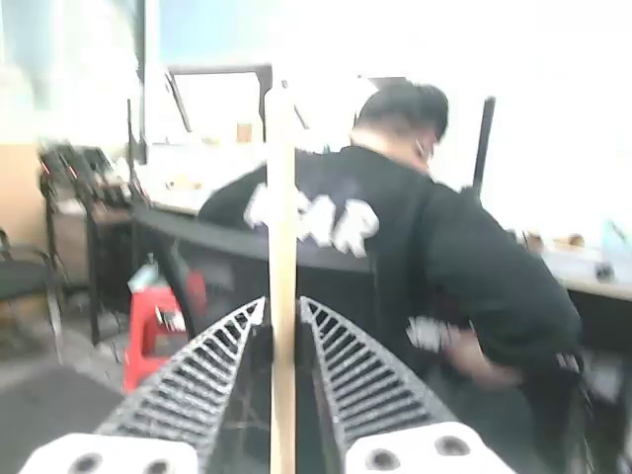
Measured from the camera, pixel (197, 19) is 2.48 m away.
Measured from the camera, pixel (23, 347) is 1.81 m away.
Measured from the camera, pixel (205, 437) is 0.08 m away.
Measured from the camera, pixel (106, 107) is 2.58 m away.
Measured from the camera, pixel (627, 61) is 1.41 m away.
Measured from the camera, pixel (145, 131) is 2.63 m away.
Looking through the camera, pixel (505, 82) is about 1.61 m away.
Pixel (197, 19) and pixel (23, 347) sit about 1.85 m from each other.
